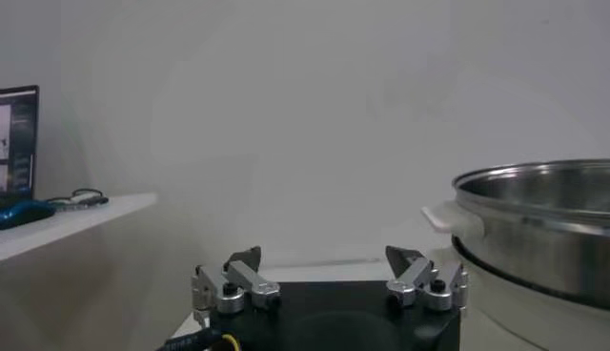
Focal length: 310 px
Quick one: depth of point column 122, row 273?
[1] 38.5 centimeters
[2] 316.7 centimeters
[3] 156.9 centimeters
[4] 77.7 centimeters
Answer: [4] 77.7 centimeters
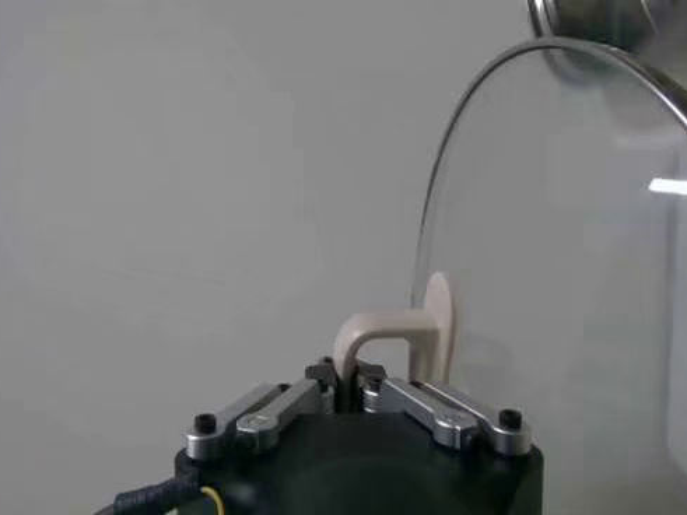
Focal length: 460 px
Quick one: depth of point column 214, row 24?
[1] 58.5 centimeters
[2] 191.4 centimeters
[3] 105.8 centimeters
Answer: [1] 58.5 centimeters
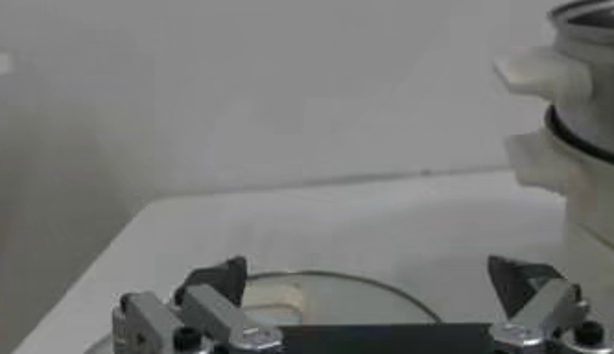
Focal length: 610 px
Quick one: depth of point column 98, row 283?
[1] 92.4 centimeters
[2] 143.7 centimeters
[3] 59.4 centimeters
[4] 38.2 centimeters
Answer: [3] 59.4 centimeters
